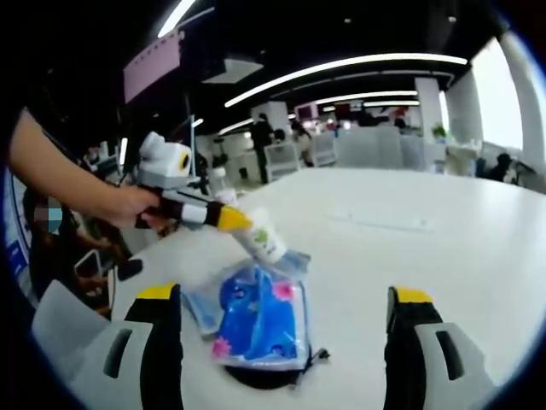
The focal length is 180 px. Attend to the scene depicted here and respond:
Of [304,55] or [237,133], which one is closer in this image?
[304,55]

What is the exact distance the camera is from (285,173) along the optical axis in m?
2.661

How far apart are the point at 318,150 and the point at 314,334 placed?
291.9 cm

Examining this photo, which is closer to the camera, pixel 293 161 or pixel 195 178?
pixel 195 178

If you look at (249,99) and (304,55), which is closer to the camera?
(304,55)

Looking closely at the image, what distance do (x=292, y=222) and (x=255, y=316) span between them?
328 mm

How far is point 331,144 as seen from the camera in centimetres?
292.2

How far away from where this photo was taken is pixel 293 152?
8.261 feet

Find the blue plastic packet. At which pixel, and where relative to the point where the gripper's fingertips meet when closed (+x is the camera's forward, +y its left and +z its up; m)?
[260,316], offset (0.045, 0.034, -0.063)

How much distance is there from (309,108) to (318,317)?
3568mm

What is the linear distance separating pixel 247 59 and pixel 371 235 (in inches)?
131.58

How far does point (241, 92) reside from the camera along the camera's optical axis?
4264 millimetres

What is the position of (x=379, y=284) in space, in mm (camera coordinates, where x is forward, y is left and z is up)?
(234, -152, -118)

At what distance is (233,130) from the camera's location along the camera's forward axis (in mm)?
5055

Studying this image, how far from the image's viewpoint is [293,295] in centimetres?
22.0

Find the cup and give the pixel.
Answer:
(264,238)

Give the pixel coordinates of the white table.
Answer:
(444, 248)

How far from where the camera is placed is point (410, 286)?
0.206 metres

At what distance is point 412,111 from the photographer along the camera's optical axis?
3.720m

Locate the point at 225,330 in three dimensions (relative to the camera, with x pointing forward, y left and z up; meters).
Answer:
(0.178, 0.068, -0.150)
